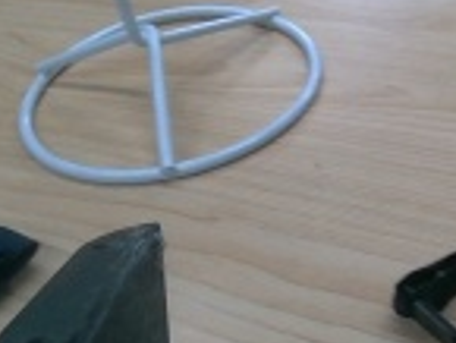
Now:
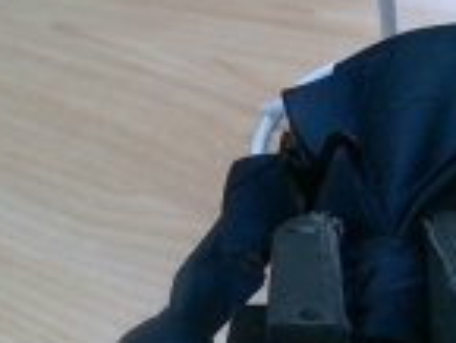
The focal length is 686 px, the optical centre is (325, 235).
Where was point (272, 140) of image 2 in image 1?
[45, 94]
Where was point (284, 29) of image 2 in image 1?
[76, 4]
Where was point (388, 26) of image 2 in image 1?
out of view
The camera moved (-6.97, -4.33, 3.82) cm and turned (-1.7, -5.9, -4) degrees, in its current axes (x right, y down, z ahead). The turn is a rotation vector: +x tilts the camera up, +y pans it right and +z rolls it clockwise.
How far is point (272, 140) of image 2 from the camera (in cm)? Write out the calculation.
In image 1: (45, 94)
Lens distortion: small
Corrected for the turn = (45, 94) rotated by (1.7, 5.9, 4) degrees = (133, 62)
Shift in x = 133 - 272 = -139 px
Pixels from centre = 133 - 325 = -192 px
Depth = (focal length · move right - pixels from centre · move ahead) / shift = (686 · (-6.97) - (-192) · 3.82) / (-139) = (-4781.42 - (-733.44)) / (-139) = -4047.98 / (-139) = 29.1 cm
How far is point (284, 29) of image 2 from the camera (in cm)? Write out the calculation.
In image 1: (76, 4)
Lens distortion: small
Corrected for the turn = (76, 4) rotated by (1.7, 5.9, 4) degrees = (168, -26)
Shift in x = 168 - 284 = -116 px
Pixels from centre = 168 - 325 = -157 px
Depth = (focal length · move right - pixels from centre · move ahead) / shift = (686 · (-6.97) - (-157) · 3.82) / (-116) = (-4781.42 - (-599.74)) / (-116) = -4181.68 / (-116) = 36.0 cm
